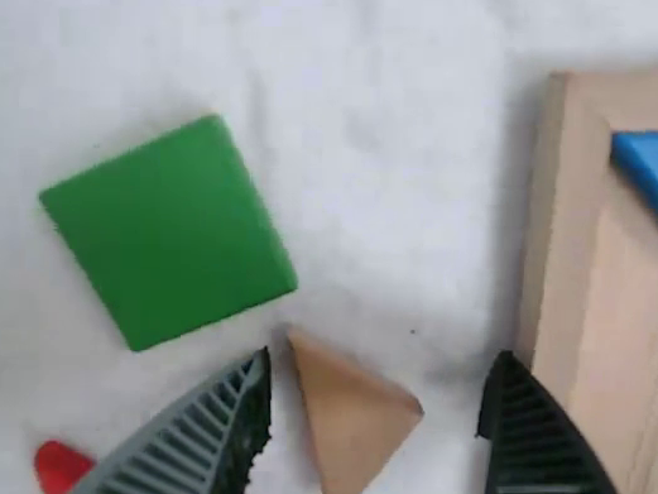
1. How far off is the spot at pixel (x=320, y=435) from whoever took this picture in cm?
11.6 centimeters
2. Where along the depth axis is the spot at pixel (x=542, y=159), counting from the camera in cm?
10.8 centimeters
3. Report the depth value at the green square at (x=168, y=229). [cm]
10.3 centimeters
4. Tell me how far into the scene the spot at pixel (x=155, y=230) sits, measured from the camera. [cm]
10.3 centimeters
